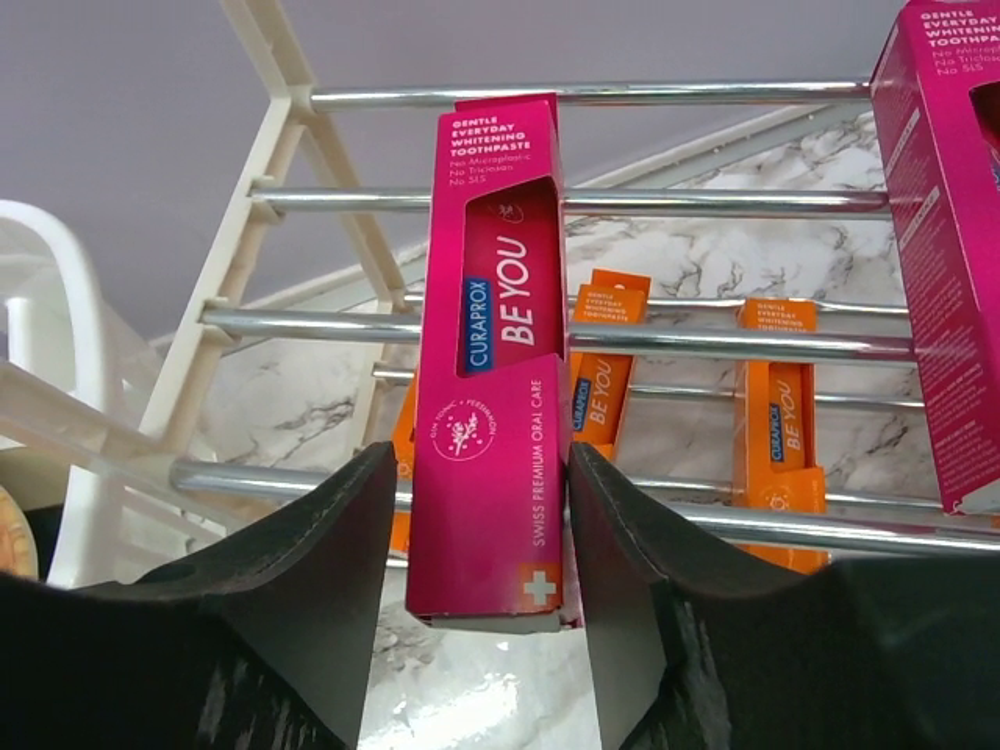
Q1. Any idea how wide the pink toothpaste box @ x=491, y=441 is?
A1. 3.8 cm

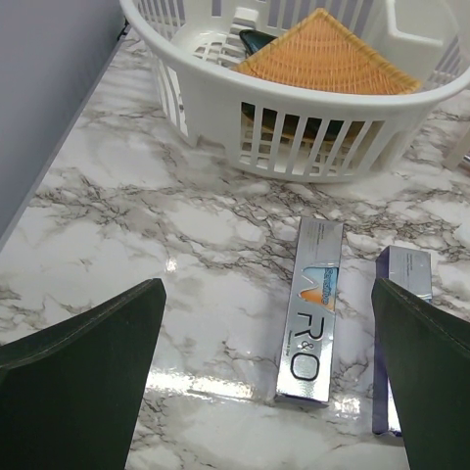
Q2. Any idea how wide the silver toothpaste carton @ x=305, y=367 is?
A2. 4.5 cm

